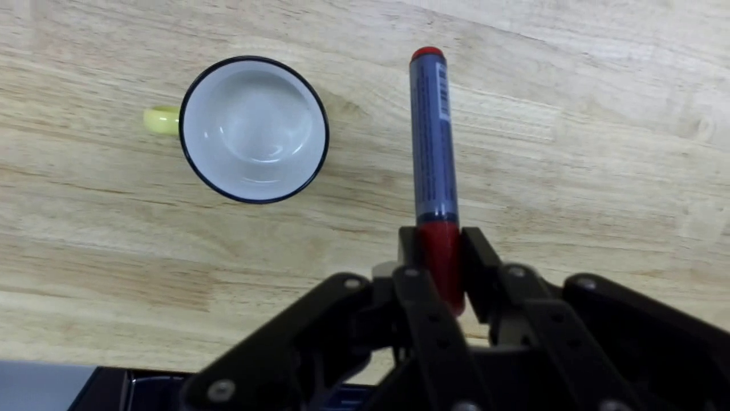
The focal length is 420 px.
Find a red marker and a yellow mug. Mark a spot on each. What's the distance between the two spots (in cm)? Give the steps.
Red marker: at (433, 136), depth ≈ 18.1 cm
Yellow mug: at (260, 133), depth ≈ 35.0 cm
Gap across the image ≈ 12.2 cm
Depth gap = 35.0 − 18.1 = 16.9 cm
Straight-line distance = √(gap across the image² + depth gap²) = √(12.2² + 16.9²) = 20.8 cm
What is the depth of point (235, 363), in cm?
8.9
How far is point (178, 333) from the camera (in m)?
0.406
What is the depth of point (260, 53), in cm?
34.0
